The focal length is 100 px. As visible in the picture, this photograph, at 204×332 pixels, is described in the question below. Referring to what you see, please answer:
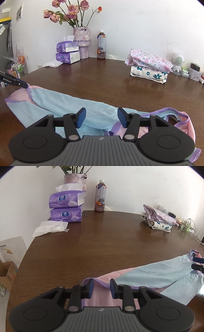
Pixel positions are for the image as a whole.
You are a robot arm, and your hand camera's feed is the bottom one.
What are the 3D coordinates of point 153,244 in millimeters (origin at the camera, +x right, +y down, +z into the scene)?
(194, -52, 318)

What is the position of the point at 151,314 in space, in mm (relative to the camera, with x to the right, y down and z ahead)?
(33, 37, 49)

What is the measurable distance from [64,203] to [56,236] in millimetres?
140

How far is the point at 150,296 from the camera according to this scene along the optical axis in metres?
0.077

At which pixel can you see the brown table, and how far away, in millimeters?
(102, 242), 289 millimeters

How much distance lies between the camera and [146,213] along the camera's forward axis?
17.05 inches

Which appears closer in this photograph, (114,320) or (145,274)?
(114,320)

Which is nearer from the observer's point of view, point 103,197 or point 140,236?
point 140,236

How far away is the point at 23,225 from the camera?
51.5 centimetres

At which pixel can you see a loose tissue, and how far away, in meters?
(51, 227), 0.316 meters

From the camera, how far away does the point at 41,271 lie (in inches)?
7.35

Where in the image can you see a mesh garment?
[152, 275]

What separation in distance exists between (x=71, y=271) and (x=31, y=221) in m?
0.636

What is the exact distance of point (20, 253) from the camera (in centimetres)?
64.0

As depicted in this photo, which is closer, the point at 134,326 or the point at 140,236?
the point at 134,326

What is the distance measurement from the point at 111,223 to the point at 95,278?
303mm

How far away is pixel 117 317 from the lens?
0.165ft

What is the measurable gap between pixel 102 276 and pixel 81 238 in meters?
0.164

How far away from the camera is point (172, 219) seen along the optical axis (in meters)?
0.407

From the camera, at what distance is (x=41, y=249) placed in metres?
0.241
